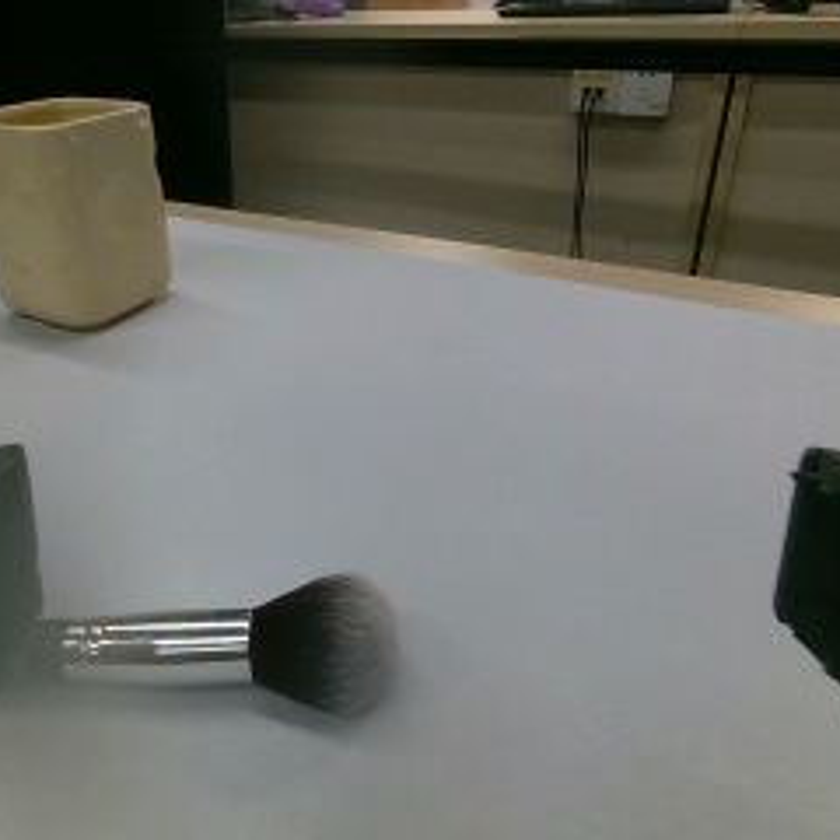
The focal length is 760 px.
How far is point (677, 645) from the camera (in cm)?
21.2
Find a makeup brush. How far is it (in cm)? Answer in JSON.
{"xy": [313, 638], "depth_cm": 19.1}
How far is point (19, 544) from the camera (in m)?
0.08
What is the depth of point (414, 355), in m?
0.38
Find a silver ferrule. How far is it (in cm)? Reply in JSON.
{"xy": [152, 638], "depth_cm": 20.3}
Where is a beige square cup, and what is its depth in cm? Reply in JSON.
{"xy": [54, 152], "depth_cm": 36.6}
